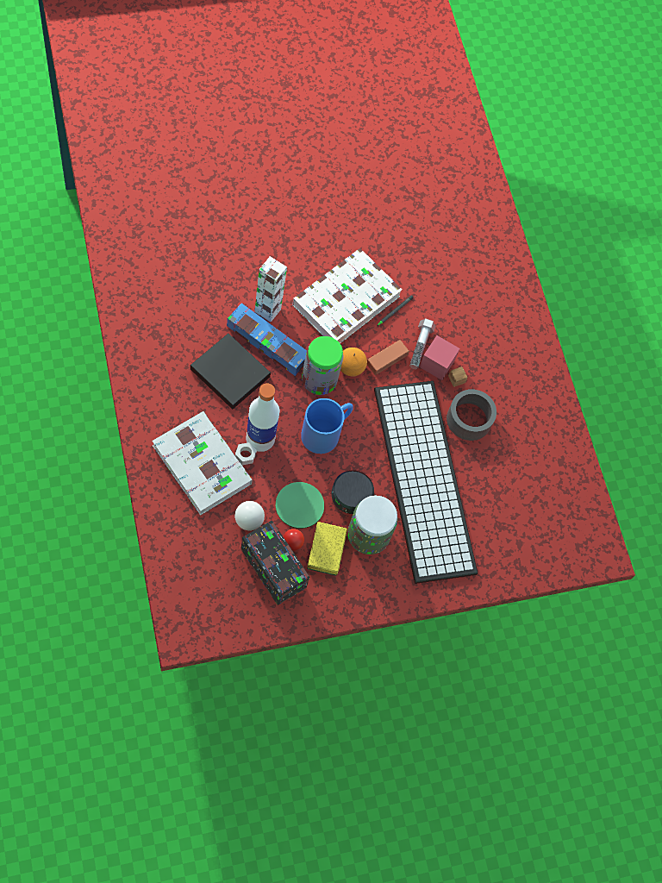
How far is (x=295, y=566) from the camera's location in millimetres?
2478

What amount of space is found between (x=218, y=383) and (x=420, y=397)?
42.7 cm

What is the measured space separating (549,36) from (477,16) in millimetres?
247

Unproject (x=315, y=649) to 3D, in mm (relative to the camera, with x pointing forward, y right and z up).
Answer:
(3321, -39, -539)

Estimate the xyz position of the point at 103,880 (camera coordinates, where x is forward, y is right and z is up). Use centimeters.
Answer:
(304.5, -54.0, -104.4)

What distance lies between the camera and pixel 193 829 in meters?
3.113

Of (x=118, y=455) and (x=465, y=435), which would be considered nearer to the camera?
(x=465, y=435)

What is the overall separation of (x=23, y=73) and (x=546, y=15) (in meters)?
1.713

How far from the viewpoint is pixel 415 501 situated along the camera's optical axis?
262.0 centimetres

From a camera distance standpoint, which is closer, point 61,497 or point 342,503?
point 342,503

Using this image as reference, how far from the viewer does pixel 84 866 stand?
3054mm

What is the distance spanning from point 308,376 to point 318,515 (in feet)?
0.953

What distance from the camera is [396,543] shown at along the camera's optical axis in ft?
8.522

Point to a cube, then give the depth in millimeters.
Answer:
(458, 376), 2731 millimeters

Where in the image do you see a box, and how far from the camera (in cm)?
(267, 339), 271.0 cm

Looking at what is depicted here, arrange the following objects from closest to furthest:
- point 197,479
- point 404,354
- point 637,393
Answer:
1. point 197,479
2. point 404,354
3. point 637,393

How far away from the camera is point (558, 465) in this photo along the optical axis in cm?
270.5

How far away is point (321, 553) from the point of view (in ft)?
8.351

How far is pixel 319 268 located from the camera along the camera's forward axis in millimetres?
2833
